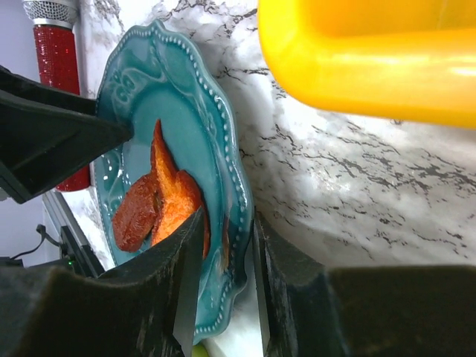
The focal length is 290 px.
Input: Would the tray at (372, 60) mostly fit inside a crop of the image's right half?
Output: Yes.
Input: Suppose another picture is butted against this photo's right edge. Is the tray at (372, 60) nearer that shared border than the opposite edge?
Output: Yes.
